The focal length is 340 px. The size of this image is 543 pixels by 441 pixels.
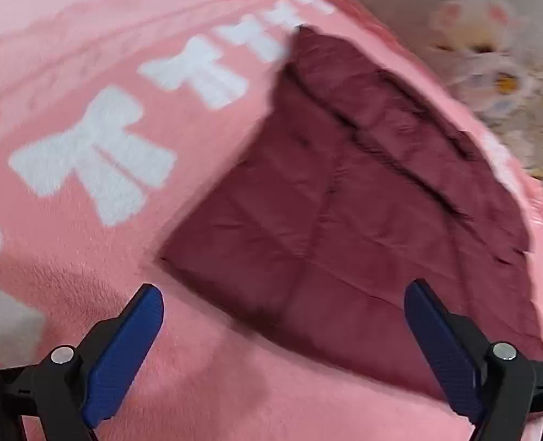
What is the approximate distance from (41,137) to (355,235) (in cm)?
23.2

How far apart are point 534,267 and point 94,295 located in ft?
2.237

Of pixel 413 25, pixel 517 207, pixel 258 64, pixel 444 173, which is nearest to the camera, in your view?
pixel 258 64

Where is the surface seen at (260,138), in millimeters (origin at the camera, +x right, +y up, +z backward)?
(-9, 66, -264)

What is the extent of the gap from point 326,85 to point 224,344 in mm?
333

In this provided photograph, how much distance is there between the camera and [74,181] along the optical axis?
0.175m

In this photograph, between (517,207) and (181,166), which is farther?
(517,207)

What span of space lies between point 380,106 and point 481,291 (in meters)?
0.282

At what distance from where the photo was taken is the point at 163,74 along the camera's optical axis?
10.36 inches

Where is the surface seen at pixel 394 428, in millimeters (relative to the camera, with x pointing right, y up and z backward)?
(85, -150, -192)

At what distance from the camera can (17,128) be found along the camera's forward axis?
0.166 meters

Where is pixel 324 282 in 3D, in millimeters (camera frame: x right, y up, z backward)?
(31, -37, -198)

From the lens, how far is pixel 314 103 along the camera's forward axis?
346 mm

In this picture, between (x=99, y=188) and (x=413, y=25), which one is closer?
(x=99, y=188)

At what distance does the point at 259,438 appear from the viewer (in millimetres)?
154

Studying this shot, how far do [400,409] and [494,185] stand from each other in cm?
47.1

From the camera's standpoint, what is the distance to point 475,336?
0.075m

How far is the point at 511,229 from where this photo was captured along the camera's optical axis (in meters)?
0.467

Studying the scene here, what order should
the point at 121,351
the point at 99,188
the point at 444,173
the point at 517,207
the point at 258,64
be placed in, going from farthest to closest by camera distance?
the point at 517,207
the point at 444,173
the point at 258,64
the point at 99,188
the point at 121,351

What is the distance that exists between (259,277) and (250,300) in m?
0.014

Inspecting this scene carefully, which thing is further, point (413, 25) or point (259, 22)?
point (413, 25)

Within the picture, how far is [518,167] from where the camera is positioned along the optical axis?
743mm

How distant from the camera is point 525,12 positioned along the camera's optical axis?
0.440 meters
